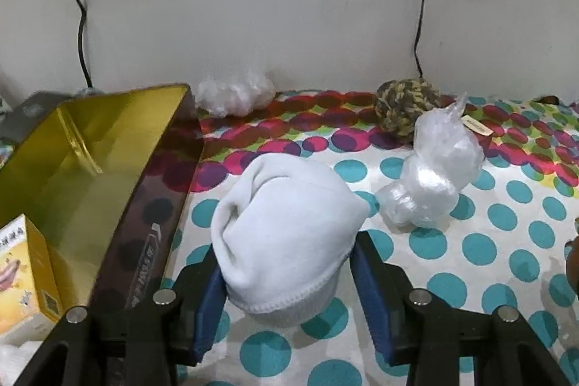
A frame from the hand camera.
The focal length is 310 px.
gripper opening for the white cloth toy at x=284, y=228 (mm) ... 49
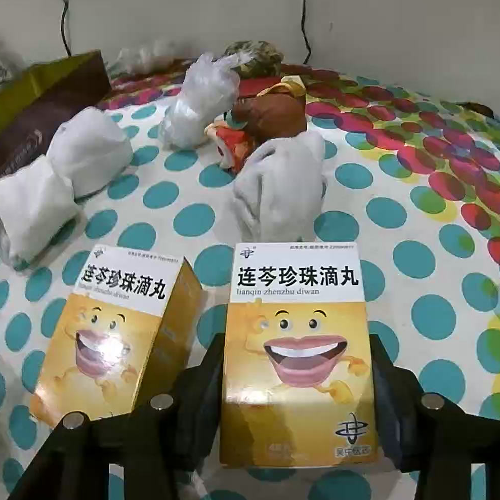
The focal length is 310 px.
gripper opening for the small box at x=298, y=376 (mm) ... 49
